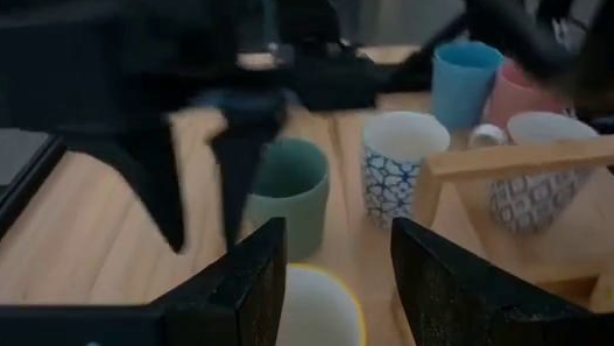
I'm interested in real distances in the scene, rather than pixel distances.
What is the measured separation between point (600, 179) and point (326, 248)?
1.148 feet

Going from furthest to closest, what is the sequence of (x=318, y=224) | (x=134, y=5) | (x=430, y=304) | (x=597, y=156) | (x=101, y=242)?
(x=101, y=242)
(x=318, y=224)
(x=597, y=156)
(x=134, y=5)
(x=430, y=304)

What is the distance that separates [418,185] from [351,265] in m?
0.152

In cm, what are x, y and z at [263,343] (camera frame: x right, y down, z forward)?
(-0.9, 3.4, 7.5)

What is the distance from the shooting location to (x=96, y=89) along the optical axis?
11.9 centimetres

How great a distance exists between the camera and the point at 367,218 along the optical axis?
0.424 meters

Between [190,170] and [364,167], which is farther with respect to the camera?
[190,170]

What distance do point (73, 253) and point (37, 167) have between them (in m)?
0.171

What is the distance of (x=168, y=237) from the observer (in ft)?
0.671

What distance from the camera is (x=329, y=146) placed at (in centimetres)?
52.8

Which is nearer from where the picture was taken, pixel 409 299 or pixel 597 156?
pixel 409 299

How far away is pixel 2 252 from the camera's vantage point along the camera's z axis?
1.344 feet

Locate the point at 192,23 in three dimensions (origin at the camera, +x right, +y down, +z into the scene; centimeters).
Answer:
(-3.6, -4.7, 11.8)

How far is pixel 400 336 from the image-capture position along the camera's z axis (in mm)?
320

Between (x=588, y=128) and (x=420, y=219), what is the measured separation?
234 millimetres

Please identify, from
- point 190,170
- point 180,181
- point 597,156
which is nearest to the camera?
point 180,181

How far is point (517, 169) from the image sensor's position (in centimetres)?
23.3

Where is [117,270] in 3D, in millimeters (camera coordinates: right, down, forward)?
(-193, 100, 384)

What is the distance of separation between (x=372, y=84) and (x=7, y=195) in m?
0.507

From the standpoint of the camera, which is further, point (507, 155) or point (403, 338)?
point (403, 338)

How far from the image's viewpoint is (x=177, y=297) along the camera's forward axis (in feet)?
0.204

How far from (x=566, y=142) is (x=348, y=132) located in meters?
0.331

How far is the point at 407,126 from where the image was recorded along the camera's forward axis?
387 millimetres
